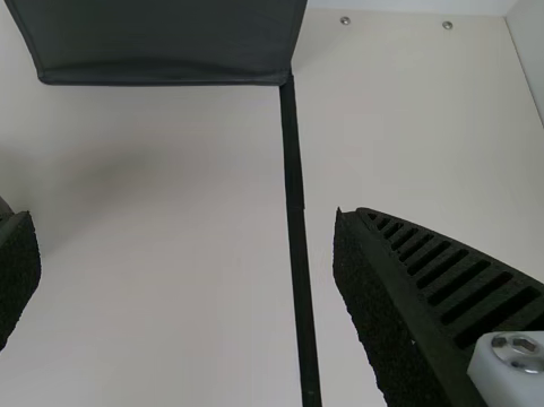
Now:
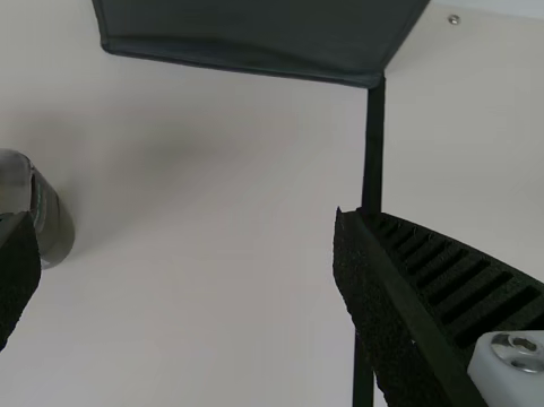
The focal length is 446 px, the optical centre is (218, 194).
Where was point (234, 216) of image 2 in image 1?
[173, 209]
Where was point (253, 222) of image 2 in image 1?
[191, 211]
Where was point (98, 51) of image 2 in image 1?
[36, 84]
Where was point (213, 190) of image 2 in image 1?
[152, 189]
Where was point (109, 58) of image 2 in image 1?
[46, 88]
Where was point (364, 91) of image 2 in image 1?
[276, 88]
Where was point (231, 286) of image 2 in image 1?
[177, 269]
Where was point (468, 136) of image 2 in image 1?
[369, 115]
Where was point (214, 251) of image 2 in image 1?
[159, 241]
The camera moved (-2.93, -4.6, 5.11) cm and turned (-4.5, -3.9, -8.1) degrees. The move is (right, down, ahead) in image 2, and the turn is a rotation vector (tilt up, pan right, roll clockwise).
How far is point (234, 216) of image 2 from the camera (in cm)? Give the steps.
Same point in image 1: (173, 209)
Lens distortion: small
With the camera's turn undone = (173, 209) rotated by (4.5, 3.9, 8.1) degrees = (204, 170)
Shift in y = 170 − 216 = -46 px
Pixels from centre = 170 − 194 = -24 px
Depth = (focal length × move down − pixels from centre × move ahead) / shift = (446 × (-4.6) − (-24) × 5.11) / (-46) = (-2051.6 − (-122.64)) / (-46) = -1928.96 / (-46) = 41.9 cm
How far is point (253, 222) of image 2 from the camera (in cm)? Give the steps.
Same point in image 1: (191, 211)
Lens distortion: small
With the camera's turn undone = (191, 211) rotated by (4.5, 3.9, 8.1) degrees = (222, 174)
Shift in y = 174 − 222 = -48 px
Pixels from centre = 174 − 194 = -20 px
Depth = (focal length × move down − pixels from centre × move ahead) / shift = (446 × (-4.6) − (-20) × 5.11) / (-48) = (-2051.6 − (-102.2)) / (-48) = -1949.4 / (-48) = 40.6 cm
